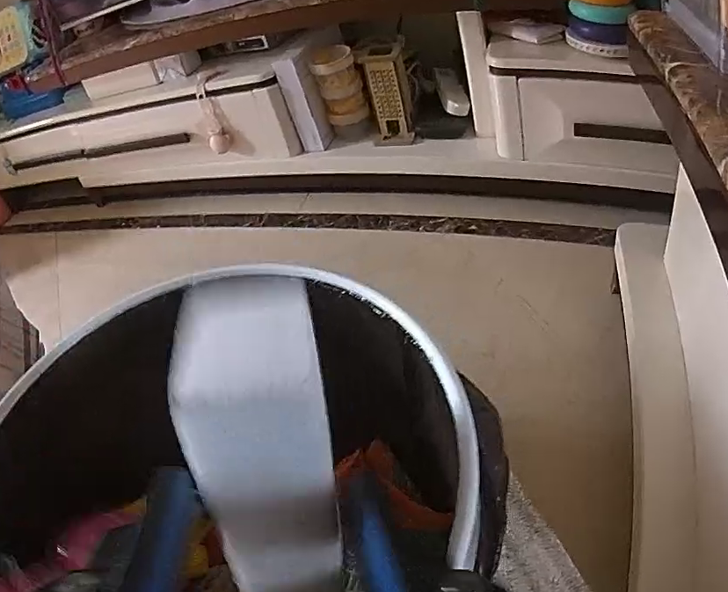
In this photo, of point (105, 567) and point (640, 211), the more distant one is point (640, 211).
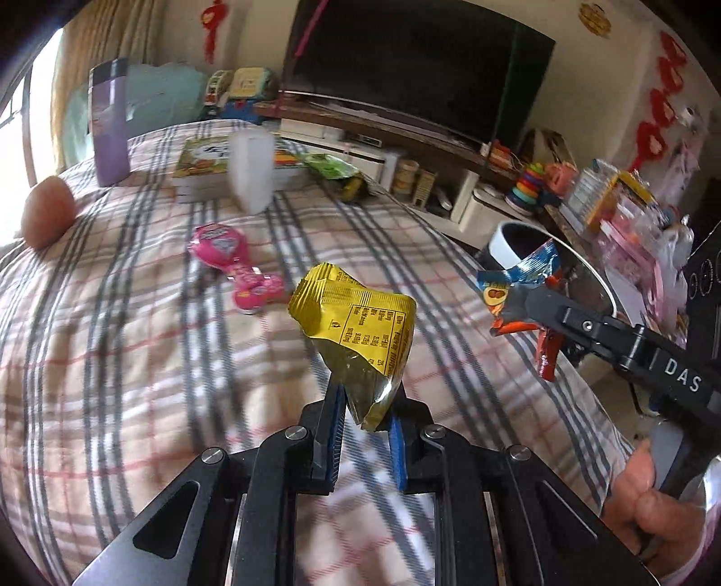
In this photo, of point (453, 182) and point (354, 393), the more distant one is point (453, 182).
